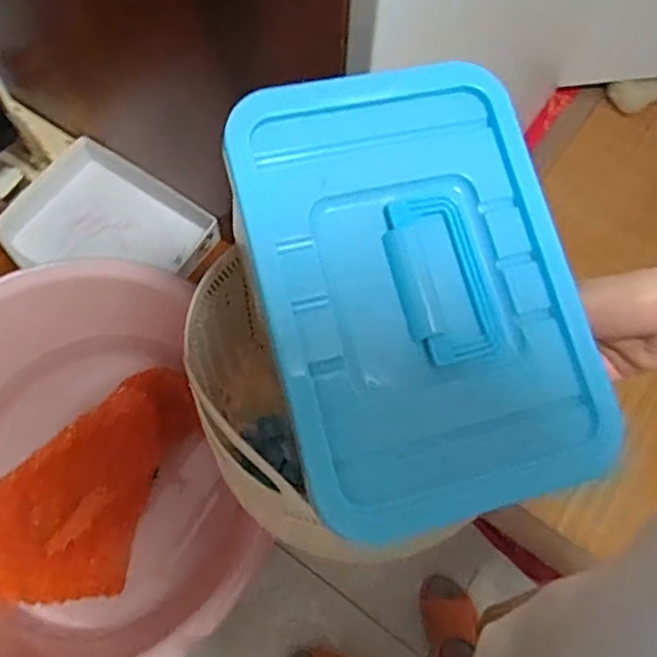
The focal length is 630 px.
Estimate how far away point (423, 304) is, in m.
0.298
